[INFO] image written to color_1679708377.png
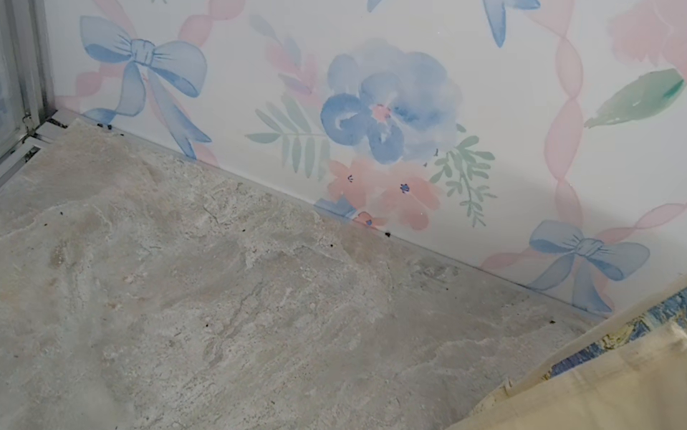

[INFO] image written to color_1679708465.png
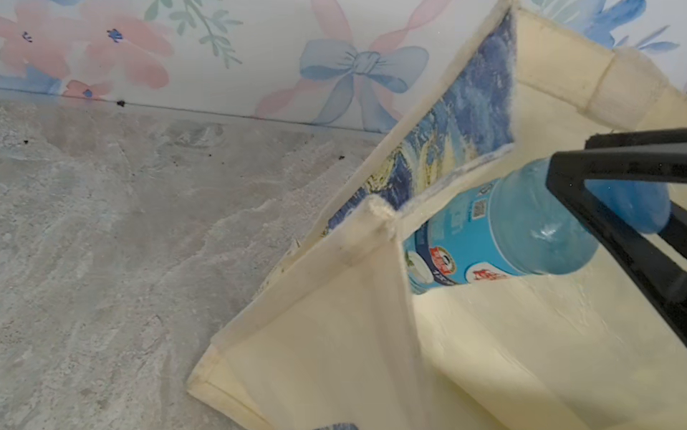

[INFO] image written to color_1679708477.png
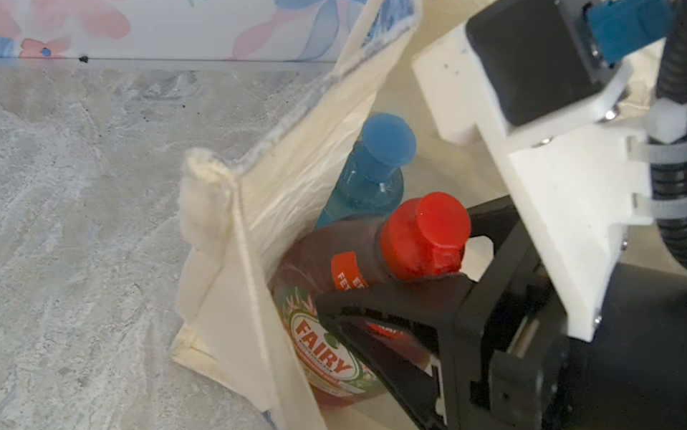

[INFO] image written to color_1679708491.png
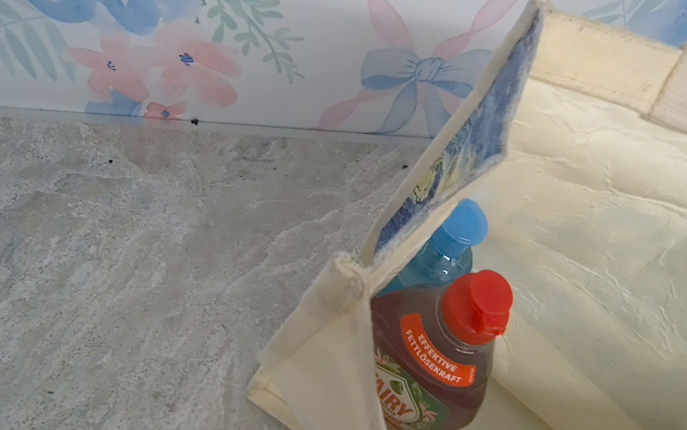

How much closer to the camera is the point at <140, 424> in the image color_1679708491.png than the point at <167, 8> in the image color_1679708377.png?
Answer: 153 mm
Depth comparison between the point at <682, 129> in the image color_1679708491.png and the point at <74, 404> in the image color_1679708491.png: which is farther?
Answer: the point at <74, 404> in the image color_1679708491.png
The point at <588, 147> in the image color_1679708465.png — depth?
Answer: 194 mm
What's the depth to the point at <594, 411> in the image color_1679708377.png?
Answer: 258 mm
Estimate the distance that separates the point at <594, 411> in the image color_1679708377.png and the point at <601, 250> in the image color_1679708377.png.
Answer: 392 mm
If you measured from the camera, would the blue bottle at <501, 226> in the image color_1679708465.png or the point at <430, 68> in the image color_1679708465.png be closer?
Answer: the blue bottle at <501, 226> in the image color_1679708465.png
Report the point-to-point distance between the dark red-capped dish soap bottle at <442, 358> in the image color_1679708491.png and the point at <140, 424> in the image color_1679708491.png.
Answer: 226 mm
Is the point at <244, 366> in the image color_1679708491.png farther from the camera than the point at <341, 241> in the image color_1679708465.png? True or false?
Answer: true
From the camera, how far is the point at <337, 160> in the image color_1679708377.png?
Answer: 576 mm
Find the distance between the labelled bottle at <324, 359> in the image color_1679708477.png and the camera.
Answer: 277 mm
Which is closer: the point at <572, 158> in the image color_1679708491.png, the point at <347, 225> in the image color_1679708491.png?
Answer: the point at <572, 158> in the image color_1679708491.png
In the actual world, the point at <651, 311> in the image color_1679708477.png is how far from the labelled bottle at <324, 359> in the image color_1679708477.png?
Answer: 177 mm
